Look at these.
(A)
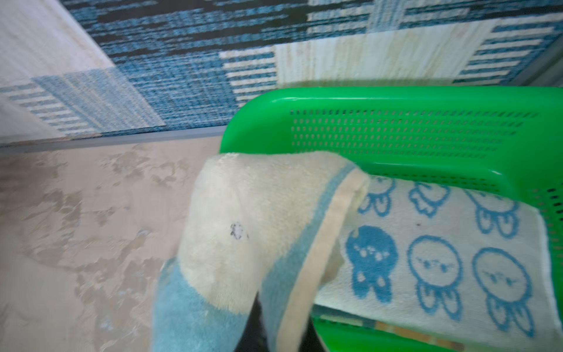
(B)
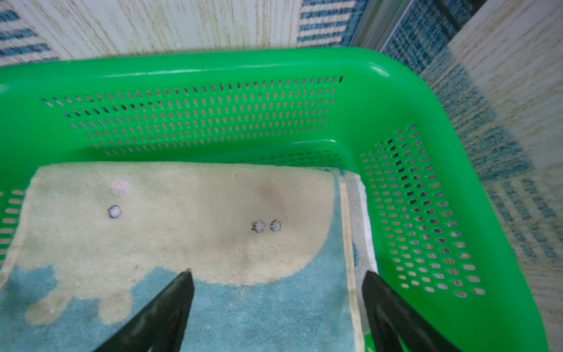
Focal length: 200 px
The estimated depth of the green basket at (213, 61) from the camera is 0.157 m.
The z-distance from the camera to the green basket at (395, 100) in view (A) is 0.202 m.
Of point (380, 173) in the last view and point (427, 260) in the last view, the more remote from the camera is point (380, 173) in the last view.
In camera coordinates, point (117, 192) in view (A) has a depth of 0.307 m.
